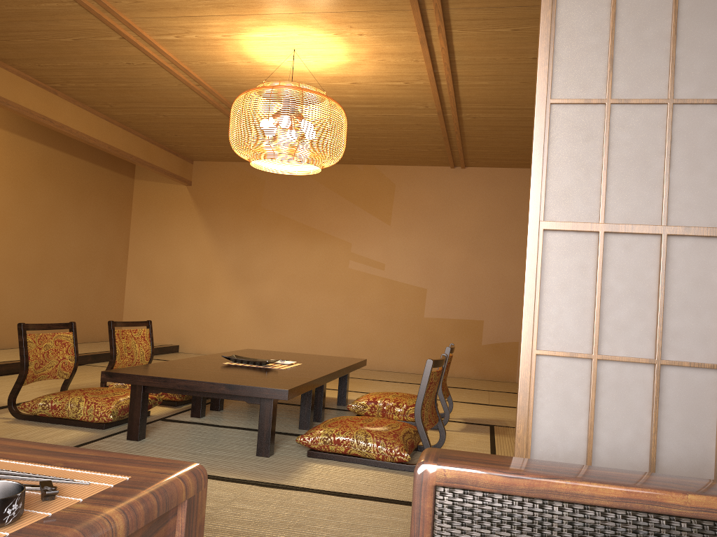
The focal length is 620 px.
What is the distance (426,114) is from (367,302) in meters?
2.74

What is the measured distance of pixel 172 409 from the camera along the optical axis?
4.13 metres

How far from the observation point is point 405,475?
2.91 m

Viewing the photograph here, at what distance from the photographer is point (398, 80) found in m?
4.71

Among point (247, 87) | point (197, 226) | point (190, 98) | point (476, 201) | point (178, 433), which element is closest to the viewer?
point (178, 433)

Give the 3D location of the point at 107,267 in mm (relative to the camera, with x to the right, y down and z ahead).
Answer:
(-3153, -169, 7799)

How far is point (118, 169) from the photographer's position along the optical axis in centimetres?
791

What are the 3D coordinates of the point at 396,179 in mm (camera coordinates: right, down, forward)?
(464, -1237, 7553)

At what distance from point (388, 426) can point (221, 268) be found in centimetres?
517

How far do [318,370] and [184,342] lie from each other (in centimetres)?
464

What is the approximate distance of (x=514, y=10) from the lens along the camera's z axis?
138 inches

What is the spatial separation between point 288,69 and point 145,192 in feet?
14.0

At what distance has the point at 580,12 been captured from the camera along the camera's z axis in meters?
2.48

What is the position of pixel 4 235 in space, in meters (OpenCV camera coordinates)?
(-3.49, -0.44, 6.12)

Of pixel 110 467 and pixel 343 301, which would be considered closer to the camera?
pixel 110 467

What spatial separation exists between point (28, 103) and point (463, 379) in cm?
515

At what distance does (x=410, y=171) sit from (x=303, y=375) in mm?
4509

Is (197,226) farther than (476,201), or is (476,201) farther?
(197,226)

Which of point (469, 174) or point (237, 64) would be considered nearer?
point (237, 64)

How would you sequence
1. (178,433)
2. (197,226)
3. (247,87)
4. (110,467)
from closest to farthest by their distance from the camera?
(110,467) → (178,433) → (247,87) → (197,226)

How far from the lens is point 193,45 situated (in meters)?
4.31

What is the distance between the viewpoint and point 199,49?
14.4 ft

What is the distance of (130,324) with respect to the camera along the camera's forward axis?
183 inches
